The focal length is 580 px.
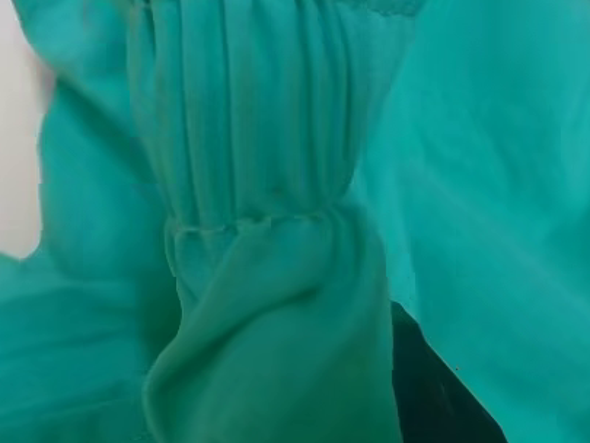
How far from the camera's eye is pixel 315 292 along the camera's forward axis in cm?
6.4

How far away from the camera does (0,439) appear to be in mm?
106

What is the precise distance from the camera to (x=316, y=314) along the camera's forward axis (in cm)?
6.3

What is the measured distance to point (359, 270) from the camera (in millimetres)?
66

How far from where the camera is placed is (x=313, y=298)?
0.208 feet

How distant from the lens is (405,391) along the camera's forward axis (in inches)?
2.52

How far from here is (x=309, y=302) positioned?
0.06 meters
